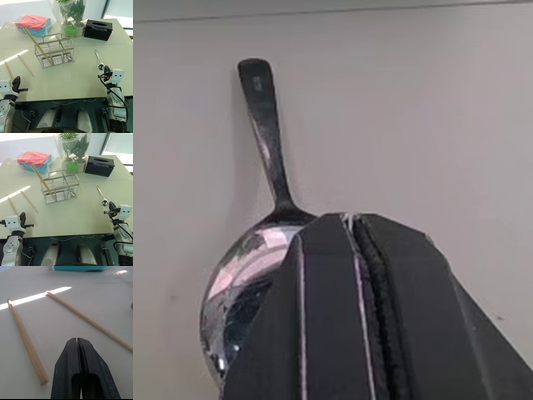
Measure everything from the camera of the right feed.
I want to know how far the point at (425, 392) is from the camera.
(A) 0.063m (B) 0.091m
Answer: (A)
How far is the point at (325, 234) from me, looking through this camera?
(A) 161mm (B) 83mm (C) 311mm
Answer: (B)
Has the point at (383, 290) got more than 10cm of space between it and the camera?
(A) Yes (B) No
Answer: (B)
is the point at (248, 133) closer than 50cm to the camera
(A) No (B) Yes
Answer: (B)
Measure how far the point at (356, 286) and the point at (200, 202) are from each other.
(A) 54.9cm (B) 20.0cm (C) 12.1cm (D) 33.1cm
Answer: (C)
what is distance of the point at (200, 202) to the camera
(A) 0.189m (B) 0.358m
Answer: (A)
